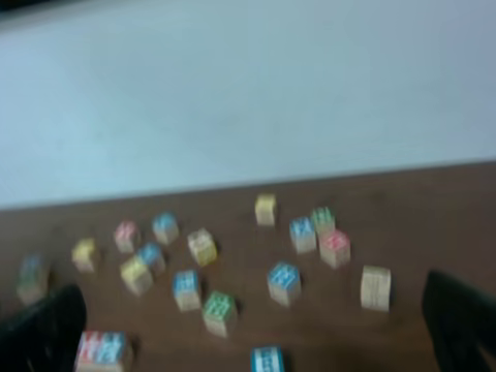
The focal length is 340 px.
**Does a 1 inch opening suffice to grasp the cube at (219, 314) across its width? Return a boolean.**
False

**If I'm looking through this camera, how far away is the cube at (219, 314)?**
38.6 centimeters.

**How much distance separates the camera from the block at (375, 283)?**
37.7 centimeters.

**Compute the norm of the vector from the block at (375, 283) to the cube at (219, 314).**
18.1 centimeters.

